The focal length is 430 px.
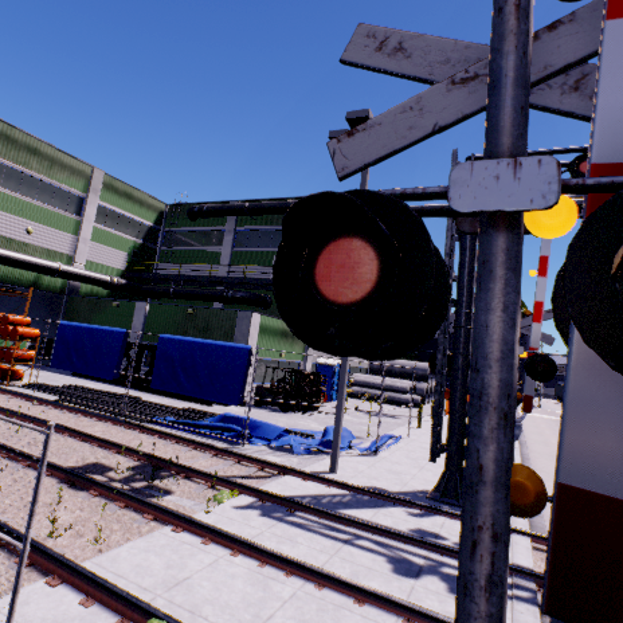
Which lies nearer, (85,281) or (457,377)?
(457,377)

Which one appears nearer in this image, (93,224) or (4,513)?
(4,513)

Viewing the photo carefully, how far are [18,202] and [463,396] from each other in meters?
29.5

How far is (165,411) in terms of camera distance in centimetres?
1684

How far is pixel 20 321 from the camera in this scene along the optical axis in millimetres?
20244

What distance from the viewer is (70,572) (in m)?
5.31

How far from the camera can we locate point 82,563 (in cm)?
571

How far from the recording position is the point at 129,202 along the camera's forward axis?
115ft

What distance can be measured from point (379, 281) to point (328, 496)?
29.8 feet

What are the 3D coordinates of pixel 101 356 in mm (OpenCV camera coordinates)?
(-8284, 1718, 16723)

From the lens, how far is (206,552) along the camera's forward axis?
6.50 meters

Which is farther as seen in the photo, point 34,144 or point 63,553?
point 34,144

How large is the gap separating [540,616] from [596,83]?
737cm

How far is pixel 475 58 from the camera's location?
7.22ft

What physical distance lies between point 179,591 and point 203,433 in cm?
948

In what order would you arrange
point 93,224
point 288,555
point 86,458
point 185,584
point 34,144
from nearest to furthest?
point 185,584 < point 288,555 < point 86,458 < point 34,144 < point 93,224

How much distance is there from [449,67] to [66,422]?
47.8 feet

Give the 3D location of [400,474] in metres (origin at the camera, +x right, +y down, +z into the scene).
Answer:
(2.52, 4.60, 12.74)

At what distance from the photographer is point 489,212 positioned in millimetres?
1877

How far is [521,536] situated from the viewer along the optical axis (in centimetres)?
907

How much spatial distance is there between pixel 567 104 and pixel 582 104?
59 mm

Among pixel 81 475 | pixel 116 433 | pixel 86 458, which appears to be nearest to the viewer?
pixel 81 475

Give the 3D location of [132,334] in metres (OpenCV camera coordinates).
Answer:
(-11.57, 1.43, 27.35)
